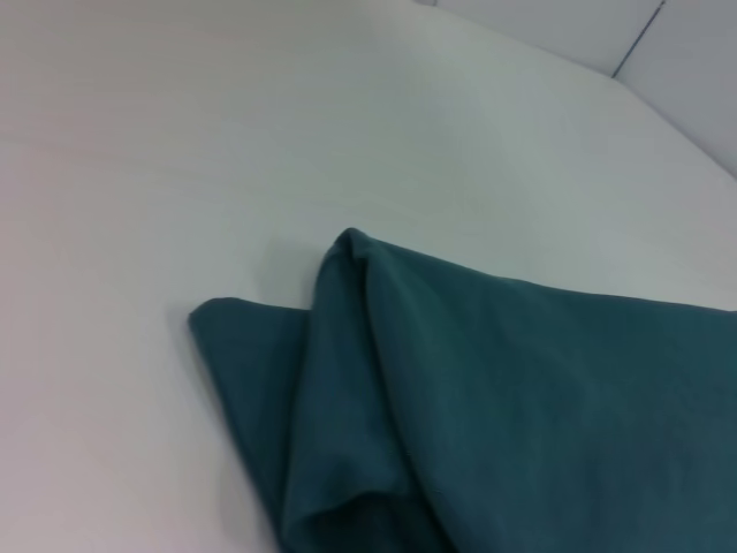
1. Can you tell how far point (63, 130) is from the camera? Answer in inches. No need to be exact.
14 in
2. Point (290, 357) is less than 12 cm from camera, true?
no
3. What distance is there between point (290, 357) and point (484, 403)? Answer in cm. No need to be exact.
10 cm
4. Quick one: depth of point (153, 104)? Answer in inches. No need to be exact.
17 in
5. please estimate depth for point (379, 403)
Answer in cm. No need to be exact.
29 cm
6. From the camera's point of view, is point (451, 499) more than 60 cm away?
no
